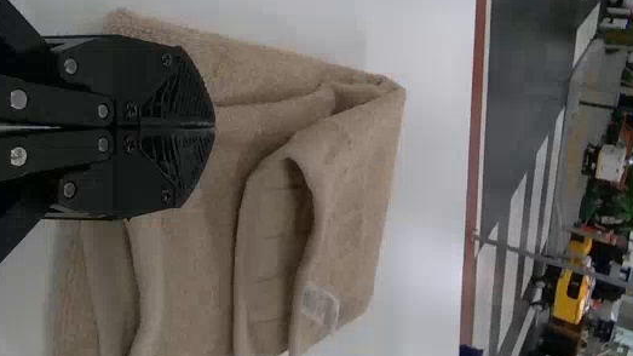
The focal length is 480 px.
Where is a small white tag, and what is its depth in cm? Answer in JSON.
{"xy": [318, 303], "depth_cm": 27.4}
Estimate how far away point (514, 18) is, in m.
3.649
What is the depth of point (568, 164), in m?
7.328
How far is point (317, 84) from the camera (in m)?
0.314
